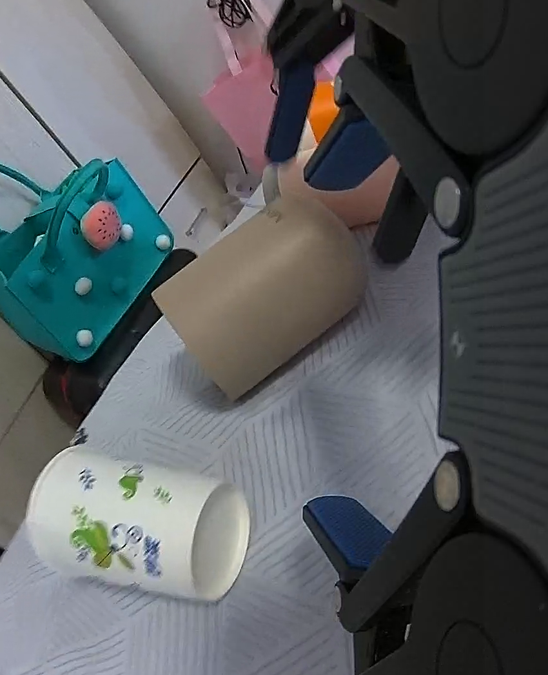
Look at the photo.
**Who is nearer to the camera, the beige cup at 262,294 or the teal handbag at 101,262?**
Of the two, the beige cup at 262,294 and the teal handbag at 101,262, the one nearest the camera is the beige cup.

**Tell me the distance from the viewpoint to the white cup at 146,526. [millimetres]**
Along the camera's viewing axis, the white cup at 146,526 is 169 mm out.

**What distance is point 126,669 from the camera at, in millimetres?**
From the look of it, point 126,669 is 176 mm from the camera.

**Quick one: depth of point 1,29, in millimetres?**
In camera coordinates, point 1,29 has a depth of 711 mm.

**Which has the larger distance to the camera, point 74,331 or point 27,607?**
From the camera's viewpoint, the farther of point 74,331 and point 27,607 is point 74,331.

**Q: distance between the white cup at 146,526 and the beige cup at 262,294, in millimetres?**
Measured point to point, the white cup at 146,526 and the beige cup at 262,294 are 124 mm apart.

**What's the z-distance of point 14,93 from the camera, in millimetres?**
From where the picture was taken, point 14,93 is about 751 mm away.

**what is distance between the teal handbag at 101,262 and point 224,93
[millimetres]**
The distance from the teal handbag at 101,262 to point 224,93 is 499 mm.

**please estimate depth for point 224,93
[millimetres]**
Looking through the camera, point 224,93 is about 934 mm away.

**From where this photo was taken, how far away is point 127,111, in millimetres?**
Point 127,111 sits 1000 mm from the camera.

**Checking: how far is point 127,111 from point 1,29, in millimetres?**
The real-world distance between point 127,111 and point 1,29 is approximately 365 mm.

